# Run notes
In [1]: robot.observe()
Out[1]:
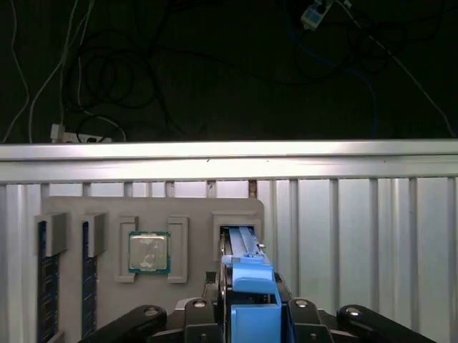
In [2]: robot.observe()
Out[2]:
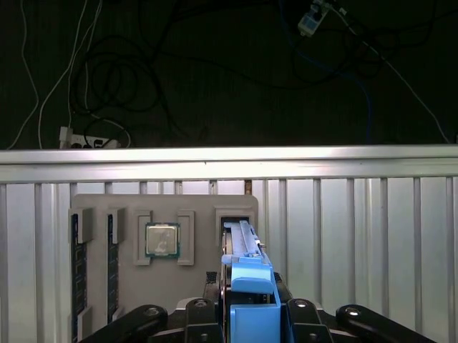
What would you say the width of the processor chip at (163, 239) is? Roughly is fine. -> Around 36 mm across.
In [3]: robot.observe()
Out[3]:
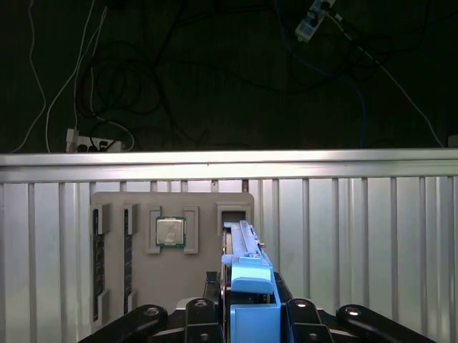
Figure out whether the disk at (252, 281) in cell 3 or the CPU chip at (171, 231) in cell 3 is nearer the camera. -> The disk, by the look of it.
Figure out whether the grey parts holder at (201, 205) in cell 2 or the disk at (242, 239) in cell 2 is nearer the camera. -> The disk is closer to the camera.
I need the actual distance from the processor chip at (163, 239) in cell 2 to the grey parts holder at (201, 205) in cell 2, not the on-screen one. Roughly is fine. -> Estimated: 55 mm.
